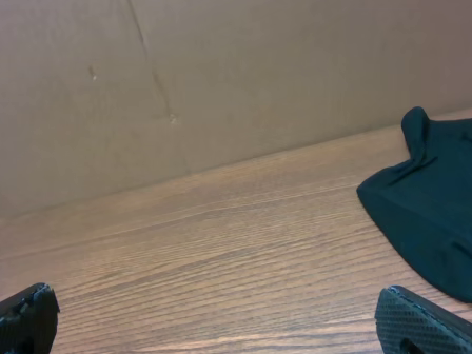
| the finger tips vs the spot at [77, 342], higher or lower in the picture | higher |
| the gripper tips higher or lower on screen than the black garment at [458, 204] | lower |
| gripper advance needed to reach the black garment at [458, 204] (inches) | 9.5 |
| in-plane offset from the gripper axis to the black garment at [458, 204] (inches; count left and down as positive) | [-10.0, 4.0] |
